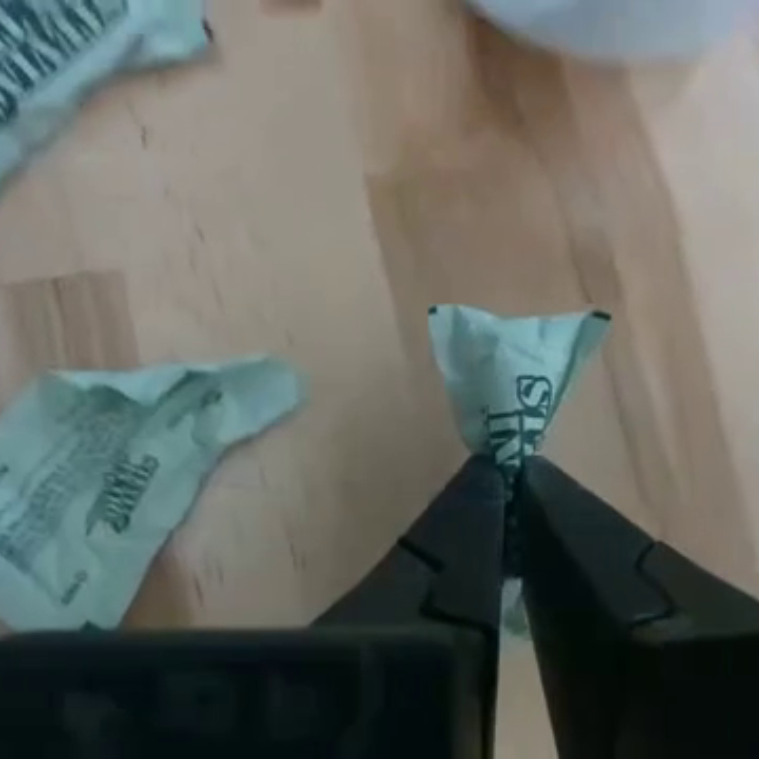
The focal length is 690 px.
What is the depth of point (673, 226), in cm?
13.6
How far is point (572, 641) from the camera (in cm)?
7.9
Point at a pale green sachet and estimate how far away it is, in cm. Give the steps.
Location: (36, 536)
Edges: (12, 401), (170, 531)
Size in pixels = √((170 − 12)² + (531 − 401)²) = 205 px
Real size ≈ 3.2 cm
Distance = focal length × real size ÷ size in pixels = 690 × 3.2 ÷ 205 = 10.8 cm
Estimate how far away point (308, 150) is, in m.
0.125
